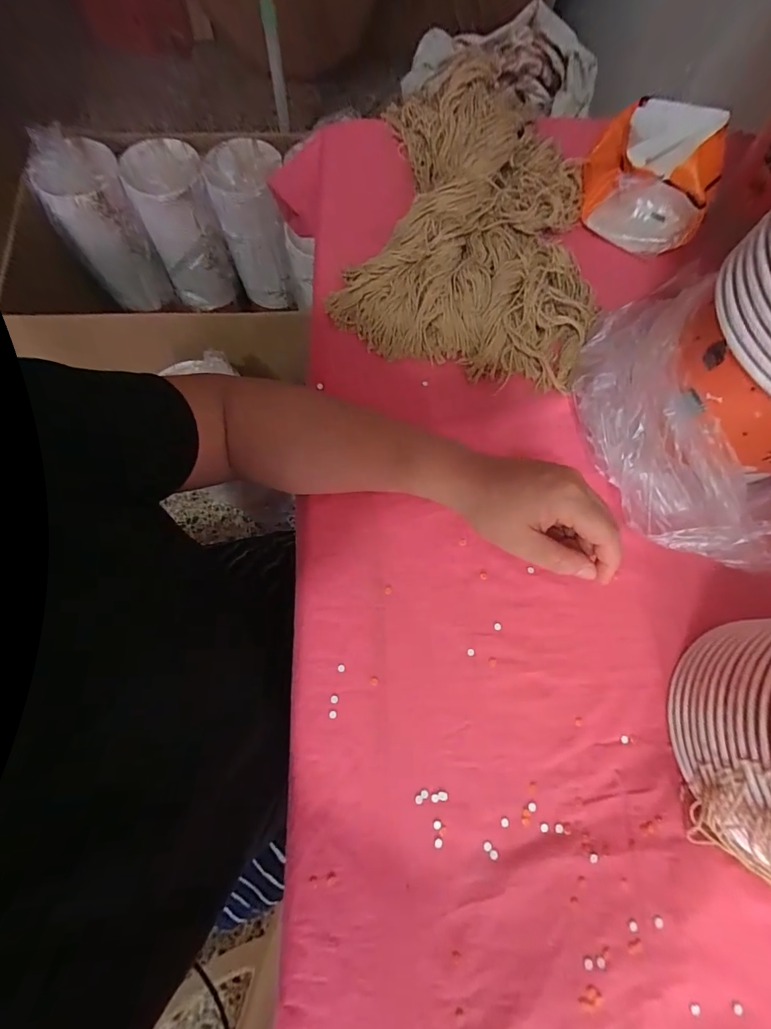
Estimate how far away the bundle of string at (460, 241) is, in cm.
42.1
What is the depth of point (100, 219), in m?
0.876
